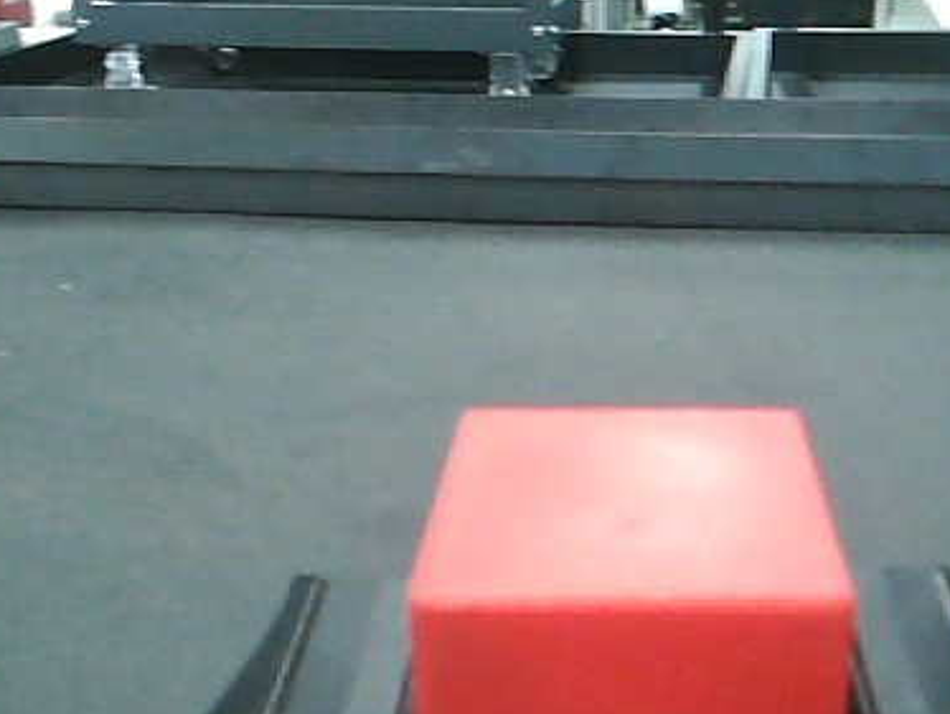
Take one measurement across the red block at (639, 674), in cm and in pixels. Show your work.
True span ≈ 3.4 cm
Edges: (412, 674), (849, 674)
Apparent span = 849 − 412 = 437 px
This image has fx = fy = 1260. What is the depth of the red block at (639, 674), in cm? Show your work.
Depth = focal length × true span ÷ apparent span = 1260 × 3.4 ÷ 437 = 9.8 cm
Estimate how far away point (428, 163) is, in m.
1.019
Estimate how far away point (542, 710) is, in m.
0.097
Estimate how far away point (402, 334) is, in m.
0.831
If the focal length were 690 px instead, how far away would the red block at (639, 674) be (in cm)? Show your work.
Depth = focal length × true span ÷ apparent span = 690 × 3.4 ÷ 437 = 5.4 cm
